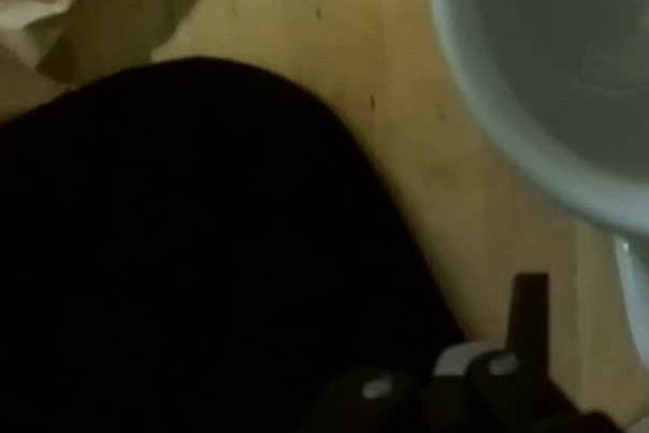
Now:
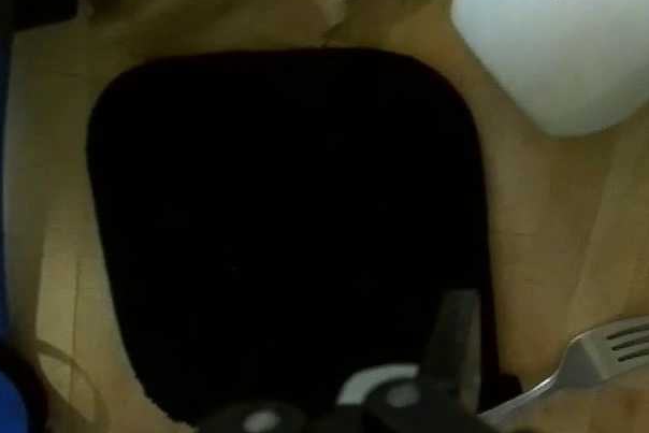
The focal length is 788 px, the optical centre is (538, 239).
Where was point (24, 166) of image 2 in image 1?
out of view
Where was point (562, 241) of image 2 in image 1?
hidden
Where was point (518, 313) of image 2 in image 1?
out of view
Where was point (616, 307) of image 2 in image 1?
[644, 390]
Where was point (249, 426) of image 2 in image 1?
on the gripper
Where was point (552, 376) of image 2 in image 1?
out of view
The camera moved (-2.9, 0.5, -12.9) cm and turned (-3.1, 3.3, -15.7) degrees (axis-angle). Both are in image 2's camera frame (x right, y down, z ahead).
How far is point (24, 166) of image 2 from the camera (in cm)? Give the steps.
Match in image 1: out of view, so can't triangulate
Depth by eye ≈ 31.9 cm
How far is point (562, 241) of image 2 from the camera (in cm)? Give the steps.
Match in image 1: hidden, so can't triangulate
Depth by eye ≈ 34.8 cm
